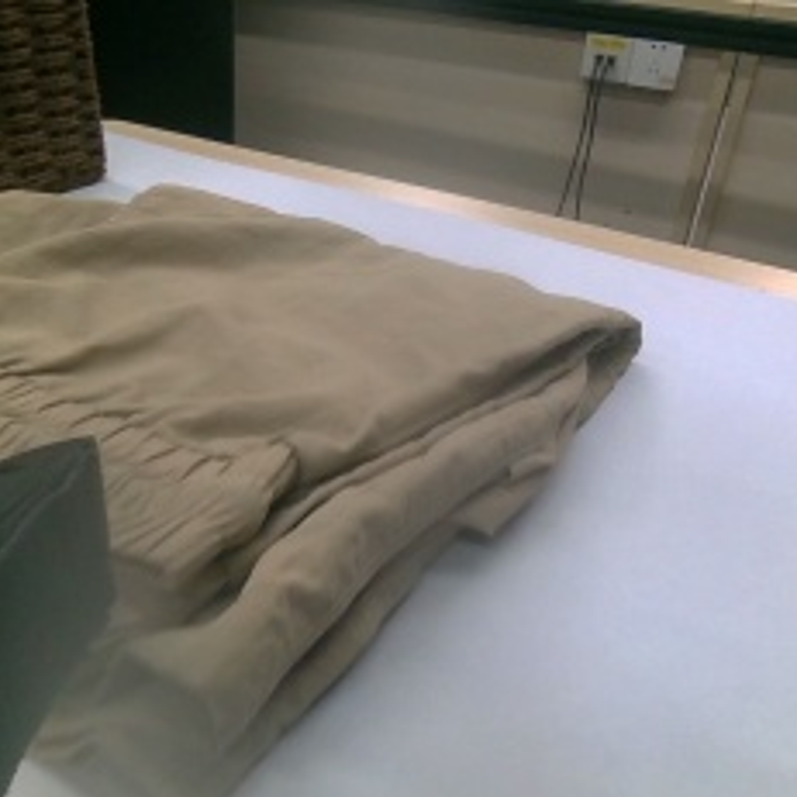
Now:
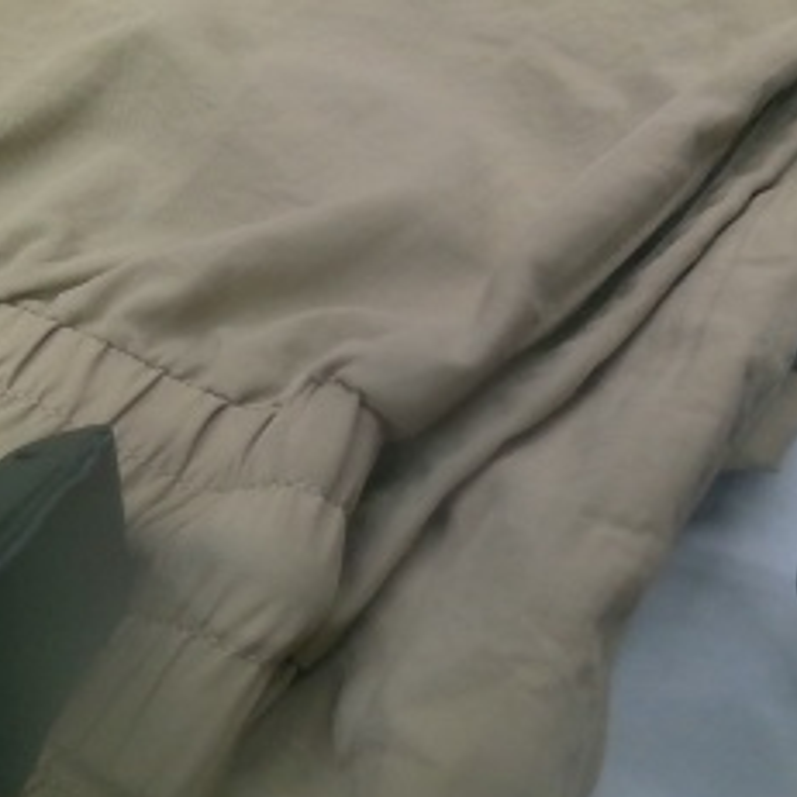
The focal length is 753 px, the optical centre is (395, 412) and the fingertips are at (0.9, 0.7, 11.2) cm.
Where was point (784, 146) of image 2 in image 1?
[517, 393]
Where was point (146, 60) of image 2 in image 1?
[197, 320]
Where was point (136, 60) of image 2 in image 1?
[191, 320]
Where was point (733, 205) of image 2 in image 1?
[482, 410]
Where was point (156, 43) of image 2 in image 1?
[204, 313]
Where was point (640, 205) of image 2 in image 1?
[434, 403]
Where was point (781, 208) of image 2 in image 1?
[500, 412]
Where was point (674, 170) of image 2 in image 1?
[452, 392]
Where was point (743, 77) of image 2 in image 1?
[493, 357]
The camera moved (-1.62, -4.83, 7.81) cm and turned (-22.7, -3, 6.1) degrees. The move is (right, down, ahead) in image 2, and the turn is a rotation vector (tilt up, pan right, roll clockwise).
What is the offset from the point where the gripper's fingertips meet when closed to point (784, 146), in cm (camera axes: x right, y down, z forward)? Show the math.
Same point in image 1: (517, 393)
Lens distortion: small
Without the rotation = (517, 393) rotated by (22.7, 3, -6.1) degrees = (552, 56)
Parallax in x = 552 - 784 = -232 px
Pixels from centre = 552 - 395 = 157 px
Depth = (focal length * move right - pixels from centre * move ahead) / parallax = (753 * (-1.62) - 157 * 7.81) / (-232) = (-1219.86 - 1226.17) / (-232) = -2446.03 / (-232) = 10.5 cm
Right of the camera = (x - centre x) * depth / focal length = (784 - 395) * 10.5 / 753 = 5.4 cm
Down from the camera = (y - centre y) * depth / focal length = (146 - 412) * 10.5 / 753 = -3.7 cm
From the fingertips = (right, down, depth) - fingertips = (5.4, -3.7, 10.5) - (0.9, 0.7, 11.2) = (4.5, -4.4, -0.7) cm
Is that point where the fingertips would close? no
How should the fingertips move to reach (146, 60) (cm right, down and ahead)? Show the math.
Same point in image 1: (197, 320)
Lens distortion: too large to triangulate
Estimated depth: about 16.5 cm
Right of the camera = (x - centre x) * depth / focal length = (146 - 395) * 16.5 / 753 = -5.5 cm
Down from the camera = (y - centre y) * depth / focal length = (60 - 412) * 16.5 / 753 = -7.7 cm
From the fingertips = (right, down, depth) - fingertips = (-5.5, -7.7, 16.5) - (0.9, 0.7, 11.2) = (-6.4, -8.4, 5.3) cm
Is that point where the fingertips would close? no
